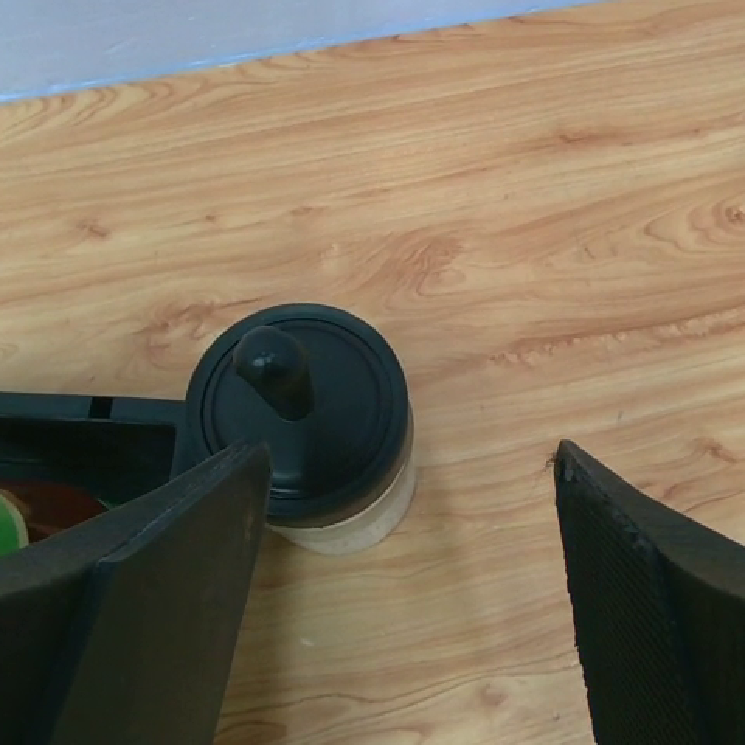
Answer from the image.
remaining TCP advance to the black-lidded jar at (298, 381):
1.8 centimetres
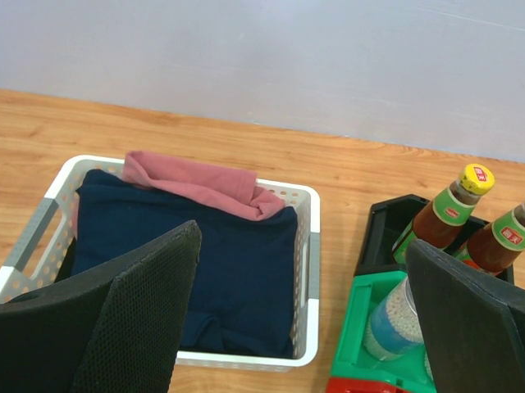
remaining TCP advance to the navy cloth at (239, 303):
7.3 centimetres
